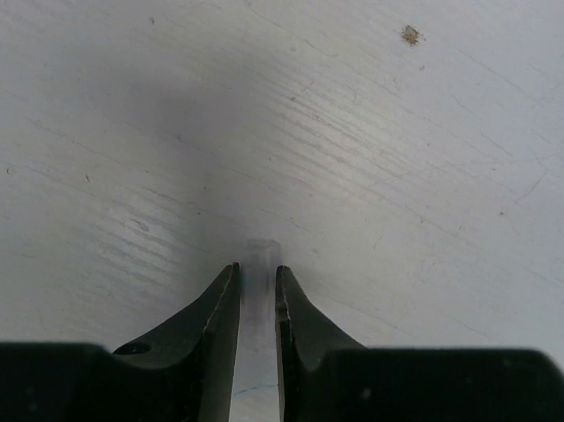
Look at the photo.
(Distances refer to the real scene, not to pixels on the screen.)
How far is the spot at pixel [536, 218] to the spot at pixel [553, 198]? ~10 millimeters
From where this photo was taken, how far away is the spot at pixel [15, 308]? Around 141 millimeters.
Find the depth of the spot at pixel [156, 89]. I'd estimate 130 millimeters.
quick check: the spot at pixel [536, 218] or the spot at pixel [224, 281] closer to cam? It looks like the spot at pixel [224, 281] is nearer.
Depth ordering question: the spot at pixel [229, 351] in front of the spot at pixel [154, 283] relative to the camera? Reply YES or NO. YES.
